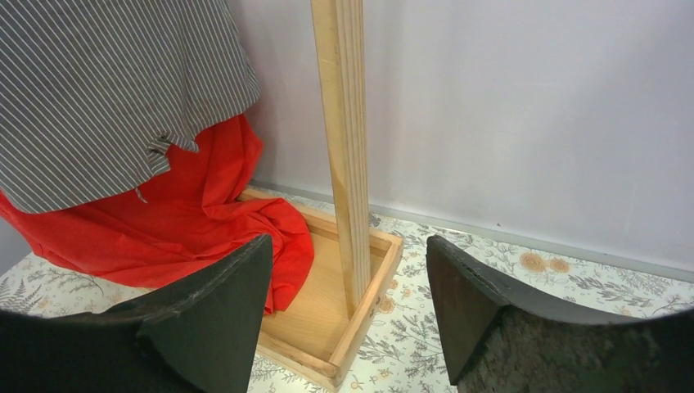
Q1. Which has more distance from the camera: the spot at pixel column 50, row 42 or the spot at pixel column 228, row 213?
A1. spot at pixel column 228, row 213

Q2. Say which is nearer to the lens: the spot at pixel column 191, row 267 or the spot at pixel column 276, row 341.
A2. spot at pixel column 276, row 341

Q3. between the spot at pixel column 461, row 47 and the spot at pixel column 305, row 233 which is further from camera
A3. spot at pixel column 305, row 233

Q4. What distance is the spot at pixel column 148, row 91 from the camera at? Give it in mm.
A4. 425

Q5. Estimate how far the spot at pixel column 461, row 47 lies from the spot at pixel column 276, row 341 in the physical scene. Give it in mm.
A5. 453

Q6. Please compute the straight-line distance between the spot at pixel column 305, row 233 and the spot at pixel column 148, row 91. Give it in mm.
A6. 311

